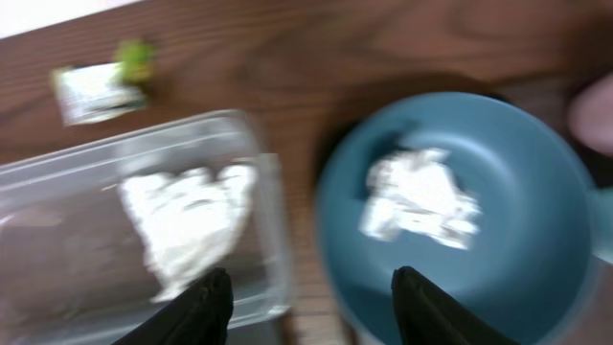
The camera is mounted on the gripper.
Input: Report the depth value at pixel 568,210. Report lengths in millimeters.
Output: 229 mm
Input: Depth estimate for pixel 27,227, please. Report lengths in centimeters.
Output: 30.3 cm
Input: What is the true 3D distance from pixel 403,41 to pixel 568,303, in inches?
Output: 9.7 in
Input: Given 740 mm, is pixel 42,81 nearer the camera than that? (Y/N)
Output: Y
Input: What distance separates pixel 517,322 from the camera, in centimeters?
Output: 23.5 cm
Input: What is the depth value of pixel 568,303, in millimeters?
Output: 220 mm
